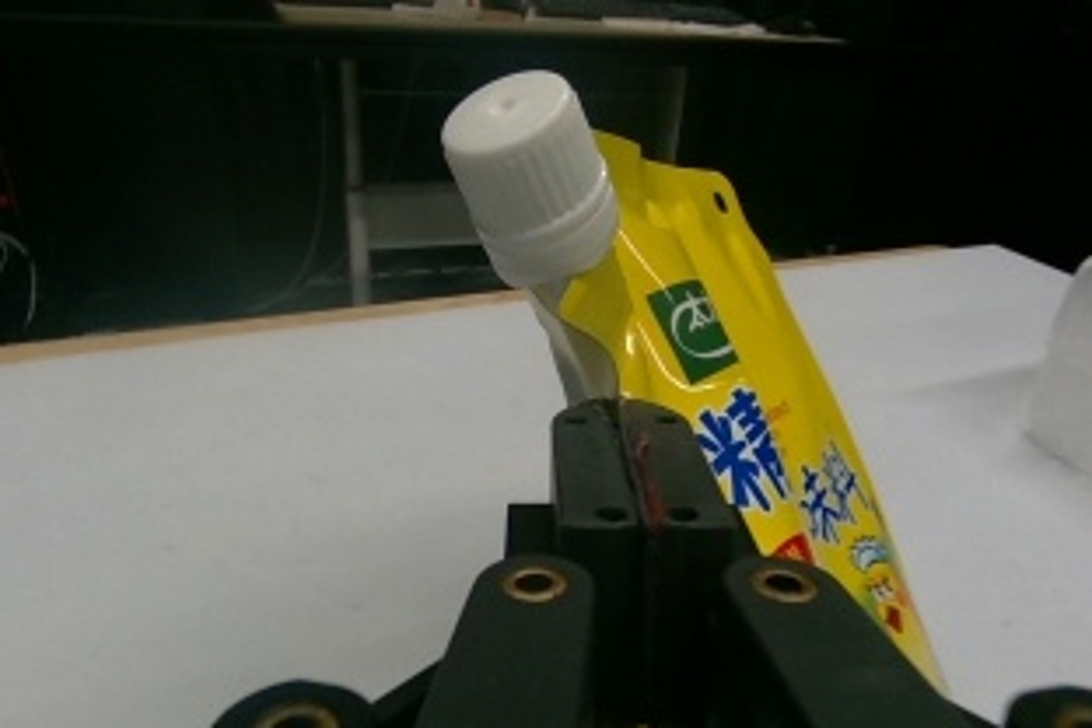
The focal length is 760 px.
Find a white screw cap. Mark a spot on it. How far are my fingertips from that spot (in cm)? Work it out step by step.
Where the fingertips would meet: pixel (604, 471), depth ≈ 11.4 cm
White screw cap: pixel (530, 169), depth ≈ 11.9 cm
Ahead = object depth - fingertip depth = 11.9 - 11.4 = 0.5 cm
Right of the fingertips ≈ -1.1 cm
Down from the fingertips ≈ -4.7 cm
Distance = √(ahead² + right² + down²) = √(0.5² + (-1.1)² + (-4.7)²) = 4.9 cm
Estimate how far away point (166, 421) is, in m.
0.360
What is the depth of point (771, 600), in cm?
7.0
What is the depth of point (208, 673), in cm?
24.3
